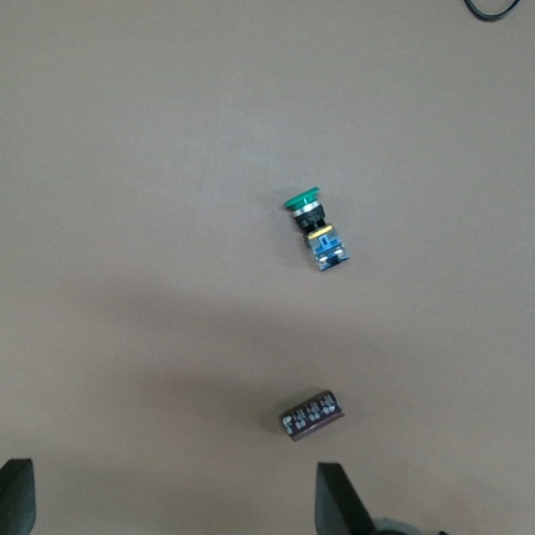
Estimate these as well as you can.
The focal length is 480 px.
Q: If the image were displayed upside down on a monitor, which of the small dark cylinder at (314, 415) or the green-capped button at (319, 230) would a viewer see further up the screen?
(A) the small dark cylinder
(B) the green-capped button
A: (A)
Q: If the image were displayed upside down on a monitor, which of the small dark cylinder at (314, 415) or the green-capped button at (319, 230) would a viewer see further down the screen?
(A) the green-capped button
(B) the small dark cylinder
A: (A)
